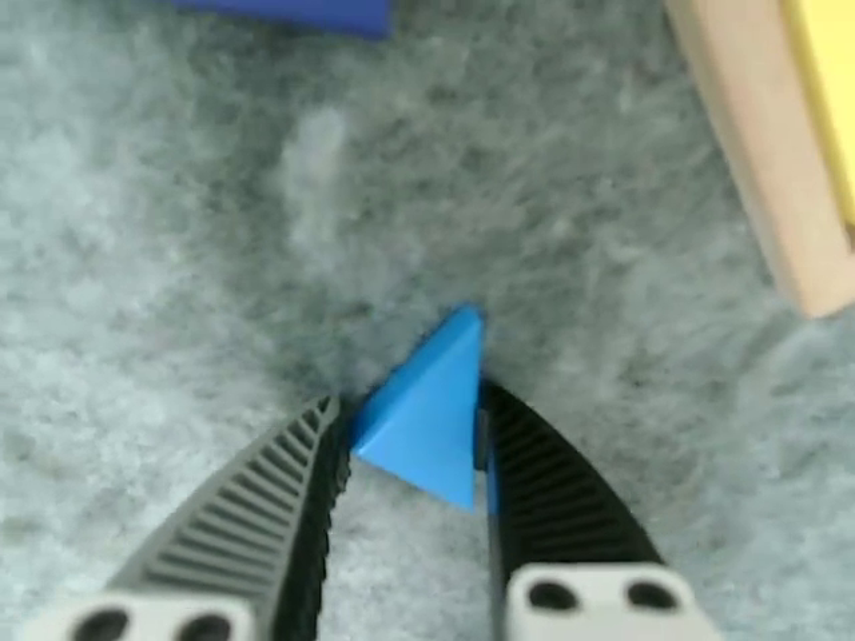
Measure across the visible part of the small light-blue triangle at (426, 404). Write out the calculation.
Physical size: about 2.1 cm
Endpoints: (364, 401), (478, 407)
Size in pixels = sqrt((478 - 364)^2 + (407 - 401)^2) = 114 px
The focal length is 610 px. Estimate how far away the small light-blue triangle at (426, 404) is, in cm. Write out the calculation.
Depth = focal length * physical size / size in pixels = 610 * 2.1 / 114 = 11.2 cm
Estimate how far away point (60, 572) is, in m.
0.14
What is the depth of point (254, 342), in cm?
10.1
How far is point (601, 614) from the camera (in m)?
0.07
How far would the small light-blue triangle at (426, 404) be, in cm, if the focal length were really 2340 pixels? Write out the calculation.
Depth = focal length * physical size / size in pixels = 2340 * 2.1 / 114 = 43.1 cm
